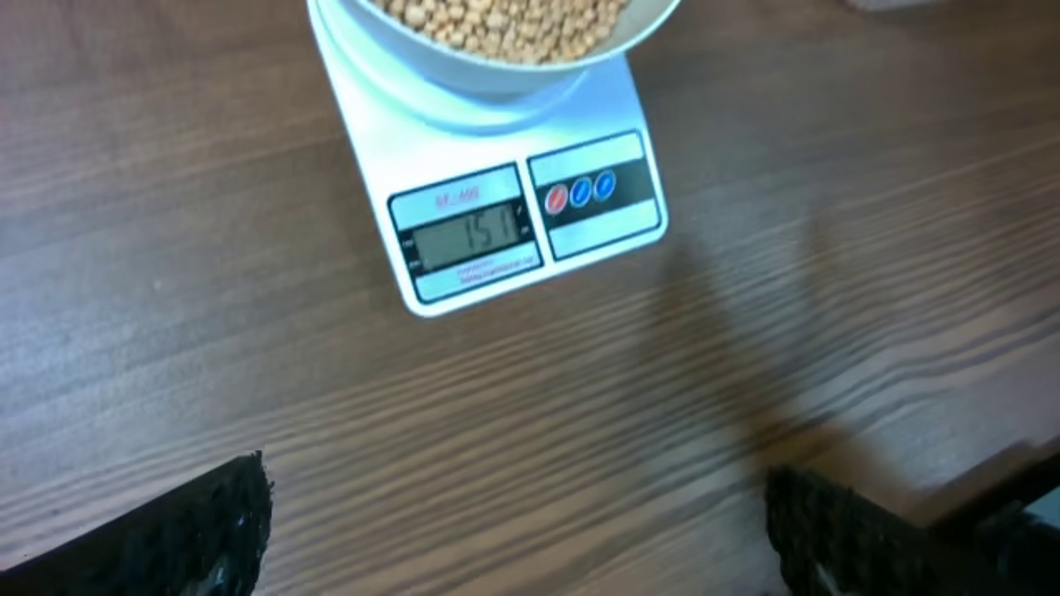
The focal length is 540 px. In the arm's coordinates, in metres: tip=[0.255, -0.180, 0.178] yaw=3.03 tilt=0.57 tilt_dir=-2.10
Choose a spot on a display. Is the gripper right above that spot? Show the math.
Display: pixel (476, 232)
Where the gripper would land: (438, 383)
Error right in the picture ≈ 0.016 m
Error up in the picture ≈ 0.077 m
Picture right, in the arm's axes = (cos(yaw), sin(yaw)) = (cos(3.03), sin(3.03)) = (-0.994, 0.111)
Picture up, in the arm's axes = (-sin(yaw), cos(yaw)) = (-0.111, -0.994)
Move = error right × picture right + error up × picture up = 0.016 × (-0.994, 0.111) + 0.077 × (-0.111, -0.994) = (-0.024, -0.075) m
New position = tip + move = (0.255, -0.180) + (-0.024, -0.075) = (0.231, -0.255) m
Distance to move = √((-0.024)² + (-0.075)²) = 0.079 m
Lined up (within 0.02 m)? 0.079 ≥ 0.02, so no
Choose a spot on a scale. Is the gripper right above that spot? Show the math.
Scale: pixel (514, 184)
Where the gripper would land: (438, 383)
Error right in the picture ≈ 0.035 m
Error up in the picture ≈ 0.103 m
Picture right, in the arm's axes = (cos(yaw), sin(yaw)) = (cos(3.03), sin(3.03)) = (-0.994, 0.111)
Picture up, in the arm's axes = (-sin(yaw), cos(yaw)) = (-0.111, -0.994)
Move = error right × picture right + error up × picture up = 0.035 × (-0.994, 0.111) + 0.103 × (-0.111, -0.994) = (-0.046, -0.098) m
New position = tip + move = (0.255, -0.180) + (-0.046, -0.098) = (0.209, -0.278) m
Distance to move = √((-0.046)² + (-0.098)²) = 0.108 m
Lined up (within 0.02 m)? 0.108 ≥ 0.02, so no
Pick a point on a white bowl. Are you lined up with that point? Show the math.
White bowl: pixel (476, 75)
Where the gripper would land: (438, 383)
Error right in the picture ≈ 0.004 m
Error up in the picture ≈ 0.123 m
Picture right, in the arm's axes = (cos(yaw), sin(yaw)) = (cos(3.03), sin(3.03)) = (-0.994, 0.111)
Picture up, in the arm's axes = (-sin(yaw), cos(yaw)) = (-0.111, -0.994)
Move = error right × picture right + error up × picture up = 0.004 × (-0.994, 0.111) + 0.123 × (-0.111, -0.994) = (-0.018, -0.122) m
New position = tip + move = (0.255, -0.180) + (-0.018, -0.122) = (0.237, -0.302) m
Distance to move = √((-0.018)² + (-0.122)²) = 0.123 m
Lined up (within 0.02 m)? 0.123 ≥ 0.02, so no
